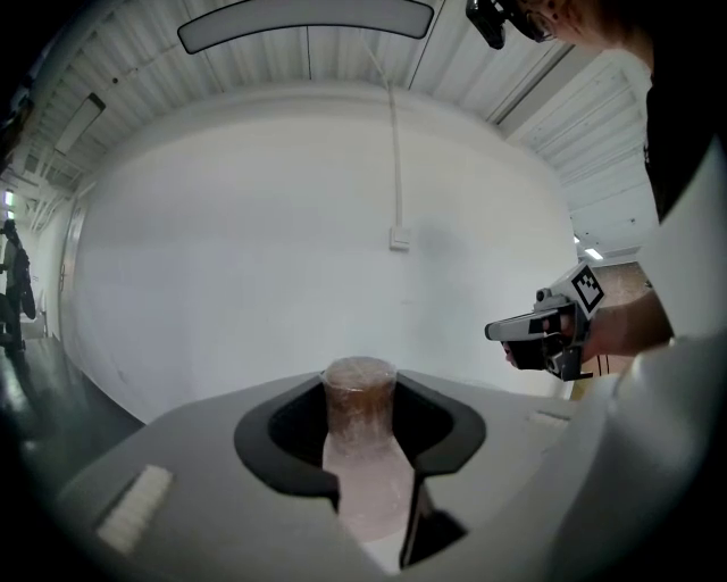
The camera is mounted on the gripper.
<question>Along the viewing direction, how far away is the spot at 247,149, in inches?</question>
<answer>It's roughly 25.5 inches from the lens.</answer>
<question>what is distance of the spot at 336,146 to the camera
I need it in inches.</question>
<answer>28.2 inches from the camera.</answer>
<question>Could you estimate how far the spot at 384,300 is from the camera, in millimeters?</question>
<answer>705 millimeters, roughly.</answer>
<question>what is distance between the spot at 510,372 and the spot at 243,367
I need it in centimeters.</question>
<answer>Close to 143.9 centimeters.</answer>
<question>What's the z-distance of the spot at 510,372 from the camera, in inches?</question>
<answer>The depth is 31.5 inches.</answer>
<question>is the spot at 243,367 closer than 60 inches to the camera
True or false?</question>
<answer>True.</answer>
